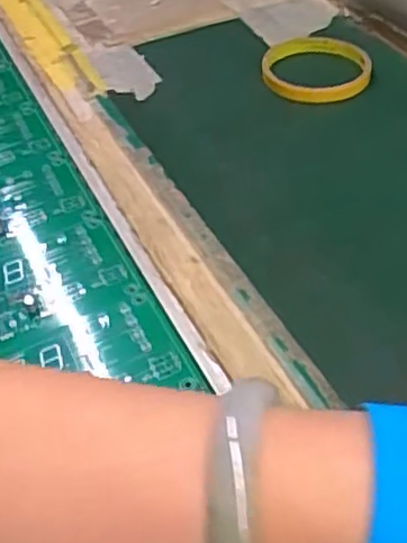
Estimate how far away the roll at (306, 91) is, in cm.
54.1
